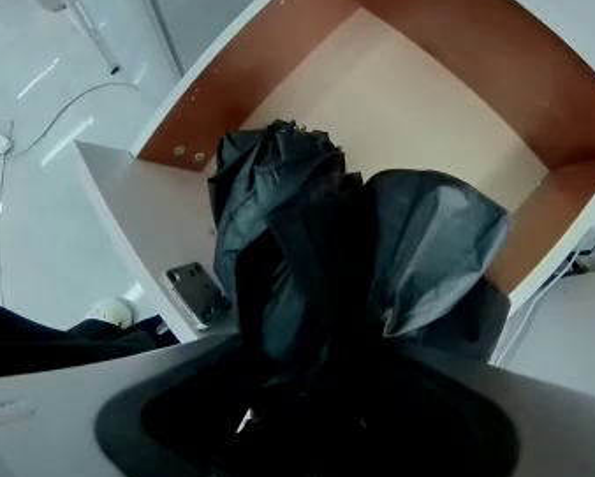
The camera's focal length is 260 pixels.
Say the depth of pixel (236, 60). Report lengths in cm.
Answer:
Depth: 19.8 cm.
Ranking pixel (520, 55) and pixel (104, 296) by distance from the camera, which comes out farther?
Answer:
Pixel (104, 296) is more distant.
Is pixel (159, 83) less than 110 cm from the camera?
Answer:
Yes.
